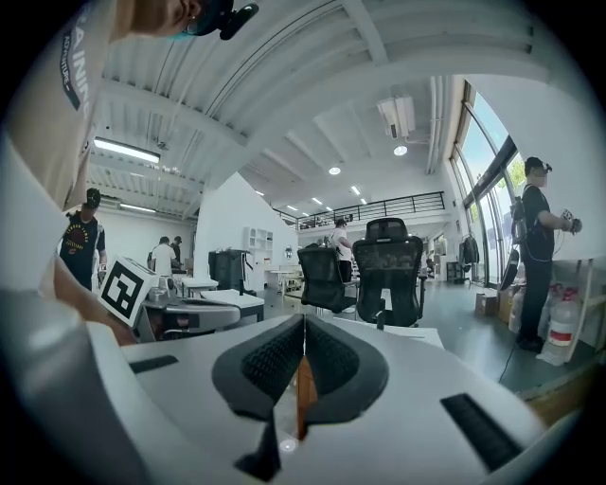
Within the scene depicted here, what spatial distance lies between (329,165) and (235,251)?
5.69 metres

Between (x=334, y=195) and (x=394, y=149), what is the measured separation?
10.559ft

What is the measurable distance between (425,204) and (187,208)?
27.799 feet

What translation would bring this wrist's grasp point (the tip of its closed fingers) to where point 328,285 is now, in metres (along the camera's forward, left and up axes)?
(1.249, -0.237, -0.347)

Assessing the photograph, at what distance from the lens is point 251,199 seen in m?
4.24

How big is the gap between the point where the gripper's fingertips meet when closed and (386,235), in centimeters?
101.1

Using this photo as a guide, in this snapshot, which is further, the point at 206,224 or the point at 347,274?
the point at 206,224

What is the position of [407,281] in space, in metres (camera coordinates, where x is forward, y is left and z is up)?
(0.900, -0.755, -0.273)

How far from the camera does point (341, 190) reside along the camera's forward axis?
246.38 inches

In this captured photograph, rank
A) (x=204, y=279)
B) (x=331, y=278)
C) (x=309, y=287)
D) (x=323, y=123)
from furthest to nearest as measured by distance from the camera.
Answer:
(x=323, y=123), (x=204, y=279), (x=309, y=287), (x=331, y=278)

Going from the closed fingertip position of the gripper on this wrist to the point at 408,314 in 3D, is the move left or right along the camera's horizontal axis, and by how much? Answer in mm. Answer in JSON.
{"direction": "right", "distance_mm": 754}

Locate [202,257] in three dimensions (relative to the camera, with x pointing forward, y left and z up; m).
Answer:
(2.494, 2.040, -0.250)

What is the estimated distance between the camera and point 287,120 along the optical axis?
131.4 cm

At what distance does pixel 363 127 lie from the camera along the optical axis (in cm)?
378.9

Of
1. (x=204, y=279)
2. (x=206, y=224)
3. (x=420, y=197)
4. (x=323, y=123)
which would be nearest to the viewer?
(x=204, y=279)

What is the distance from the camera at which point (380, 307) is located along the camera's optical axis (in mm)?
660

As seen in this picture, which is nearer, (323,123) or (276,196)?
(323,123)

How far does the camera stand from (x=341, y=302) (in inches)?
49.45

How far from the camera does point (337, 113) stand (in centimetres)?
343.7

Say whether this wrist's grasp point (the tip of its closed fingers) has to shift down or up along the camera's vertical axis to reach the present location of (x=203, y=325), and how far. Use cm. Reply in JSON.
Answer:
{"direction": "down", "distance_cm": 5.3}

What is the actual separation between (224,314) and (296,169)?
7.16 m

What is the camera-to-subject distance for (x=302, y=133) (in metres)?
4.28

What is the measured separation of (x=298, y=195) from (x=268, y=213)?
2.80 meters

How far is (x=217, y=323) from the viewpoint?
0.16 meters

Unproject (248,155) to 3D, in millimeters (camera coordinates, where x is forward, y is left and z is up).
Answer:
(1811, 815, 1295)

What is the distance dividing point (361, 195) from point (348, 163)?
1606 millimetres

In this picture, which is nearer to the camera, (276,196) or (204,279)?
(204,279)
